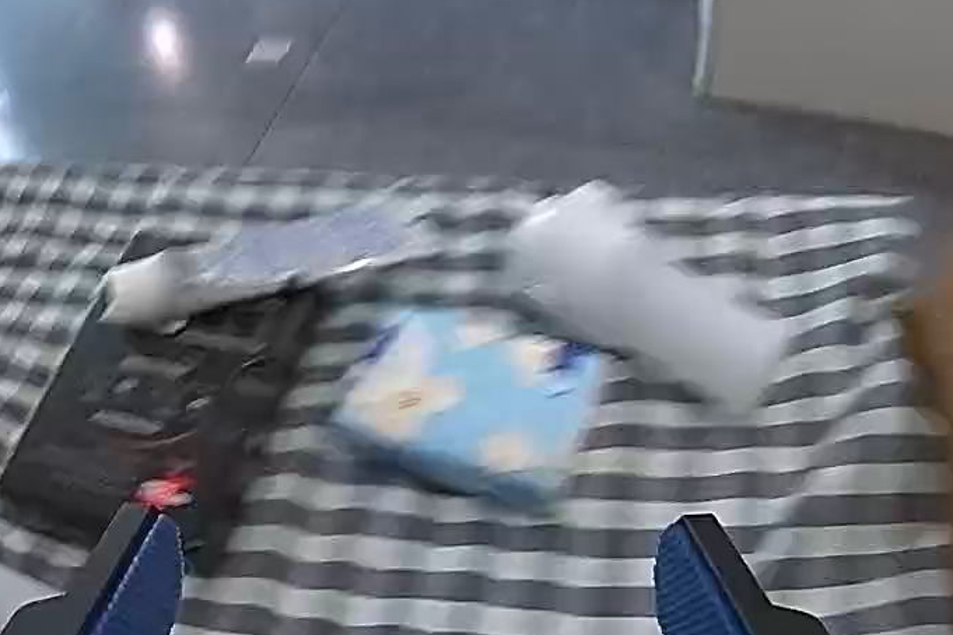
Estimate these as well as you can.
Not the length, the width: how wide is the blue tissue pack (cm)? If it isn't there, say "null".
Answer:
7.5
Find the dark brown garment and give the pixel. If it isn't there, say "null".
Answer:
null
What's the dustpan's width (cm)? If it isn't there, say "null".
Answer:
null
